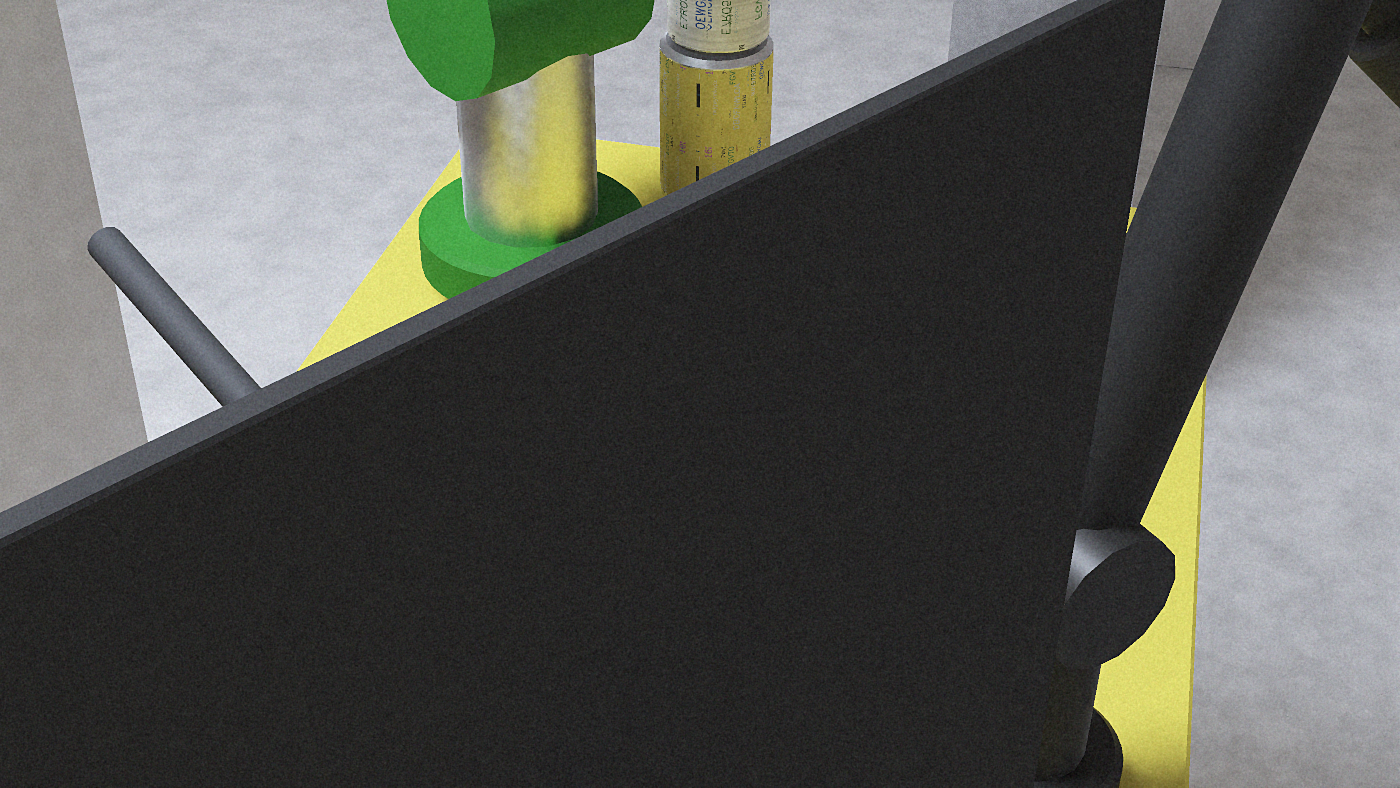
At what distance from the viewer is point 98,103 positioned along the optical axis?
3.01 metres

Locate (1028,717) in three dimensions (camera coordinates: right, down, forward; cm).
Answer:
(11.1, 10.9, 62.6)

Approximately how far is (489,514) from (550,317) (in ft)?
0.14

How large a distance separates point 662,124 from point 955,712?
2.319ft

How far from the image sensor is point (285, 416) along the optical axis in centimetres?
32.5

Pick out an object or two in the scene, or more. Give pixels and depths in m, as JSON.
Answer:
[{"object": "can", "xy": [711, 110], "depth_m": 1.189}]

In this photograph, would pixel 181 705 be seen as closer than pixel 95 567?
No

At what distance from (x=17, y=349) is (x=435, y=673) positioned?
111.1 centimetres

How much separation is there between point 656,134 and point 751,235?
2576mm

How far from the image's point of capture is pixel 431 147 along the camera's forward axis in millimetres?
2904

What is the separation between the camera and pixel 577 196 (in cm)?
112.8

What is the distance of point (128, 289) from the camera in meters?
1.04

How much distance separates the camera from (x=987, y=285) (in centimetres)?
48.0

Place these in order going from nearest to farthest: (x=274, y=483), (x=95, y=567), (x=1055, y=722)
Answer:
(x=95, y=567) < (x=274, y=483) < (x=1055, y=722)

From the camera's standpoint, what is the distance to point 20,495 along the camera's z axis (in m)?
1.43

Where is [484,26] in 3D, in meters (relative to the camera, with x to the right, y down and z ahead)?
(-0.117, -0.200, 1.012)

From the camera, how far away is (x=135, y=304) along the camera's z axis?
3.421ft

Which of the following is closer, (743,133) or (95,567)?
(95,567)
